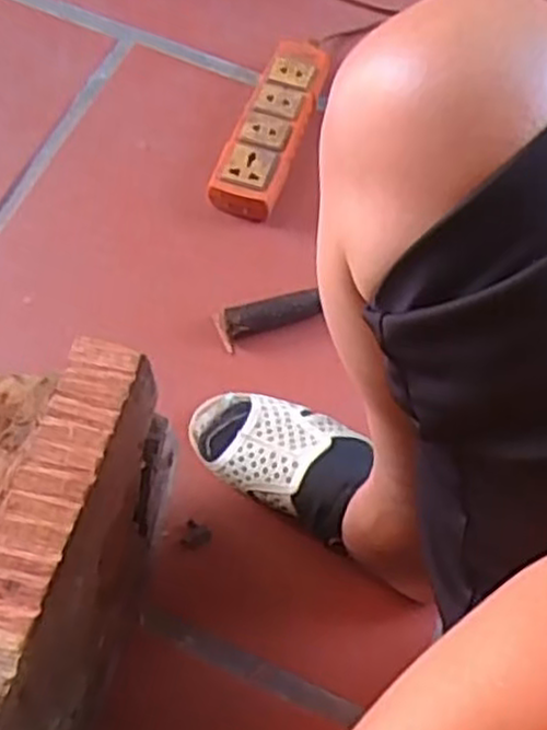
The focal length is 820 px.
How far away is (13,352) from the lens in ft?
2.46

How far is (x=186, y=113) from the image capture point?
2.759ft

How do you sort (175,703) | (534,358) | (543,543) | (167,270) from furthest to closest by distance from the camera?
(167,270)
(175,703)
(543,543)
(534,358)

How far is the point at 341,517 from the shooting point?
0.60m

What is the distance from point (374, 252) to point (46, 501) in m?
0.24

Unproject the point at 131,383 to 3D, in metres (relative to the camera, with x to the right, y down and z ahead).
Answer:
(-0.082, 0.011, 0.481)

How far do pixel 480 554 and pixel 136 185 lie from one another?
55.7 cm

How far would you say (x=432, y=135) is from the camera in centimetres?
26.9

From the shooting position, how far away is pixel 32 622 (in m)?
0.43

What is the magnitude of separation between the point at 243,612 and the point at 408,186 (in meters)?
0.44

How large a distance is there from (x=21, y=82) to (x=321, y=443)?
0.51 m

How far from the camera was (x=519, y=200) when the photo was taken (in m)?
0.27

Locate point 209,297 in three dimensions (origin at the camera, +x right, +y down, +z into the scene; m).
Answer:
(-0.058, -0.062, 0.750)

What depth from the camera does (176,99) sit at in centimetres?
84.8

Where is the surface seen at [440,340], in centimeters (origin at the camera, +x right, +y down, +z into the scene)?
(6.2, -0.9, 30.2)

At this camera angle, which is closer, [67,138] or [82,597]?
[82,597]

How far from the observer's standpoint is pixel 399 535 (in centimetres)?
54.9

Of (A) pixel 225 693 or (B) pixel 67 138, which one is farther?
(B) pixel 67 138

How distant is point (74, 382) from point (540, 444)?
27.6 centimetres

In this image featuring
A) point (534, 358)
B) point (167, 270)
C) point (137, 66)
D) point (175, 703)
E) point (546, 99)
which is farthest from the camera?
point (137, 66)

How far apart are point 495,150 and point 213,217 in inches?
21.21

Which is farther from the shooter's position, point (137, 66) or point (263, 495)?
point (137, 66)

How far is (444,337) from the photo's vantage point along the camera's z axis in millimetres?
301
